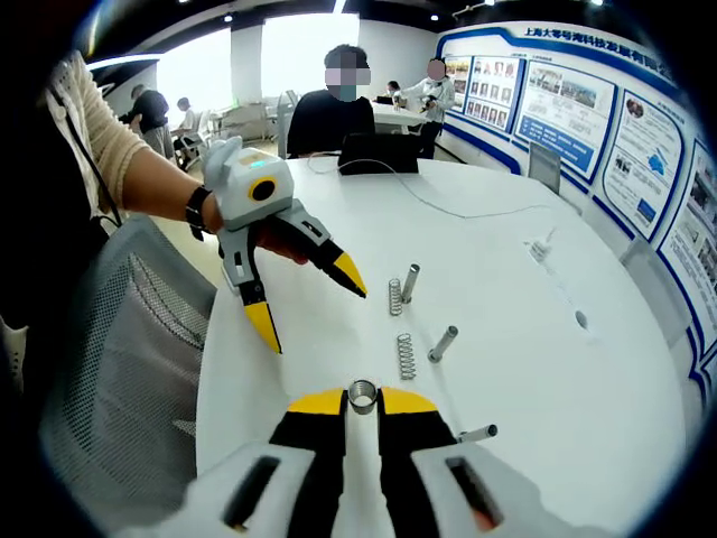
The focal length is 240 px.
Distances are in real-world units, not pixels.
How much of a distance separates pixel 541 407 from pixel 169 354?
48.8 cm

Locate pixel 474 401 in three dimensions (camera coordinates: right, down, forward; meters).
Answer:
(0.120, 0.135, 0.209)

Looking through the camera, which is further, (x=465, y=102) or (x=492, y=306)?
(x=465, y=102)

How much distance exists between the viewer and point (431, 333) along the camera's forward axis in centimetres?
26.9

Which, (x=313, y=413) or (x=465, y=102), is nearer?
(x=313, y=413)

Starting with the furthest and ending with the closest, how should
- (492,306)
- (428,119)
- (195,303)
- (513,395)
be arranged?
1. (428,119)
2. (492,306)
3. (195,303)
4. (513,395)

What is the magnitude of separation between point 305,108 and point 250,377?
1072mm

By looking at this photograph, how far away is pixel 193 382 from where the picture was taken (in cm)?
25.4

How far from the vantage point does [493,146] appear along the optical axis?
2.310 meters

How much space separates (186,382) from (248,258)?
0.224 m

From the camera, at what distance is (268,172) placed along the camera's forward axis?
0.173 metres

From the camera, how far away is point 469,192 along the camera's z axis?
570 mm

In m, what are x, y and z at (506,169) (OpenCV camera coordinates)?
(1.698, -1.265, 2.200)

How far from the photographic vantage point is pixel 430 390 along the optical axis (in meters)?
0.219

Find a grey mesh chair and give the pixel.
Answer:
(147, 337)

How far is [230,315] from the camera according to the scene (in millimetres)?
264

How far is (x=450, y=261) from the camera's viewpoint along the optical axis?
36.1 cm

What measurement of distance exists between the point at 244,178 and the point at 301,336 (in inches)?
6.94
